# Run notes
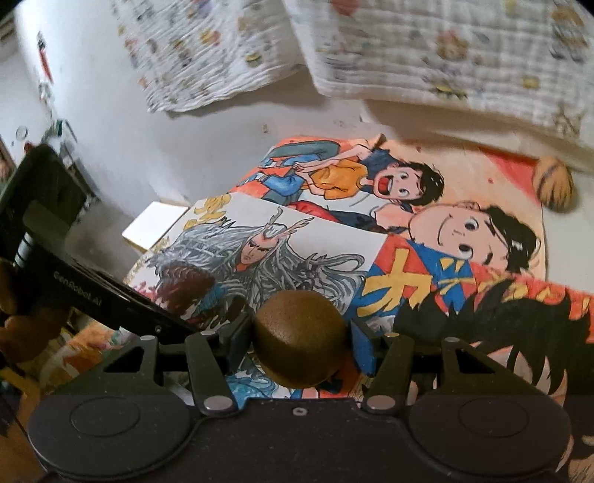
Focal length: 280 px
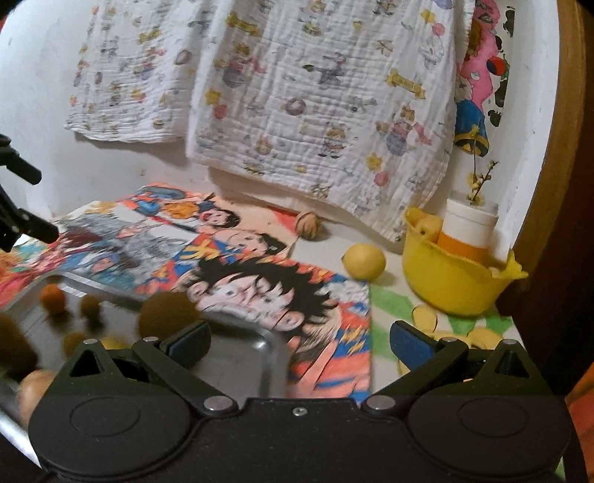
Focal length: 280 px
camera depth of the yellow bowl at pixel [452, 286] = 329 mm
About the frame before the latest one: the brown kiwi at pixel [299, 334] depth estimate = 131 mm
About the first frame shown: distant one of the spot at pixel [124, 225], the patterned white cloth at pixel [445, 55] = The spot at pixel [124, 225]
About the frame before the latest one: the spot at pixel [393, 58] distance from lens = 199 mm
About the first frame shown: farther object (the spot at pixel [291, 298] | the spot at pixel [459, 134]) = The spot at pixel [459, 134]
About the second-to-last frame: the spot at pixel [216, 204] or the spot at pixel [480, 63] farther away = The spot at pixel [216, 204]
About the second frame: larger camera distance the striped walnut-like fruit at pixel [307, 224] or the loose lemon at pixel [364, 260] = The striped walnut-like fruit
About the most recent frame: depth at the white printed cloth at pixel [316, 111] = 430 mm
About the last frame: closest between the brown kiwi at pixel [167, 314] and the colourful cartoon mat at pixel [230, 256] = The brown kiwi
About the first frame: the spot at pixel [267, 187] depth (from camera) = 337 mm
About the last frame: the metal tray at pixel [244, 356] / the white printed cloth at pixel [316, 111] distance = 398 mm
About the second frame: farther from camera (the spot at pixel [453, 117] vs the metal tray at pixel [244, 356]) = The spot at pixel [453, 117]
